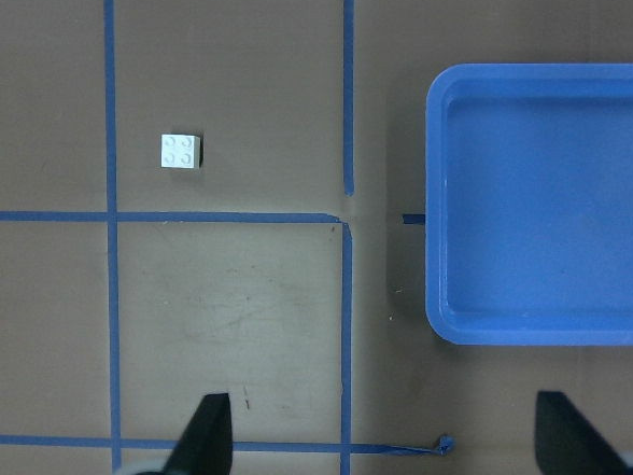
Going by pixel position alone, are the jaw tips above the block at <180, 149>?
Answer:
no
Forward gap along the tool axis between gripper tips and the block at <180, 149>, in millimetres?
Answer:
345 millimetres
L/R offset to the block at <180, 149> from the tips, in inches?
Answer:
7.1 inches left
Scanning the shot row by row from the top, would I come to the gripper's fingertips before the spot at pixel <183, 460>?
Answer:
yes
